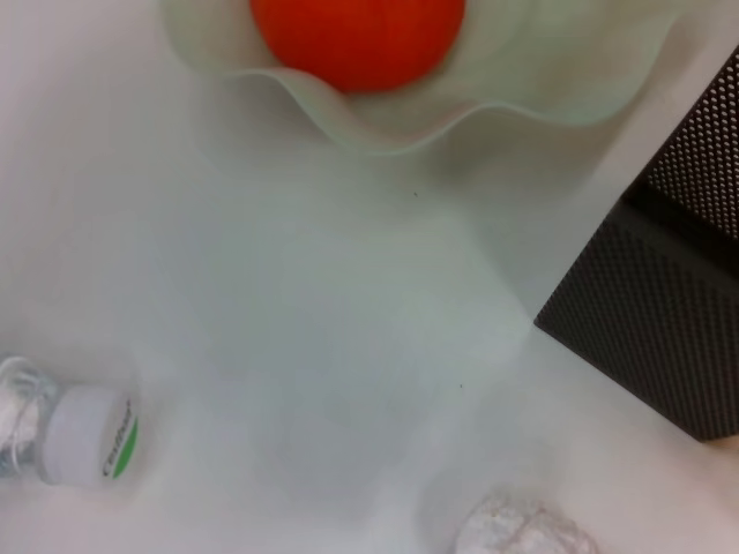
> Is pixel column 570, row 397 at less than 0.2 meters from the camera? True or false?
false
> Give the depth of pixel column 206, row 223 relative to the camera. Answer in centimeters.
about 27.8 centimeters
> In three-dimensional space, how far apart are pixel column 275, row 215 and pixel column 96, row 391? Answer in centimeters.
about 9.5 centimeters
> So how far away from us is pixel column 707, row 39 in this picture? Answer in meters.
about 0.292 meters
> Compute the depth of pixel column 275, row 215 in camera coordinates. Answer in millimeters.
about 277 millimeters
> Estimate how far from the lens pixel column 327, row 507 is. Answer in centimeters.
about 24.3 centimeters
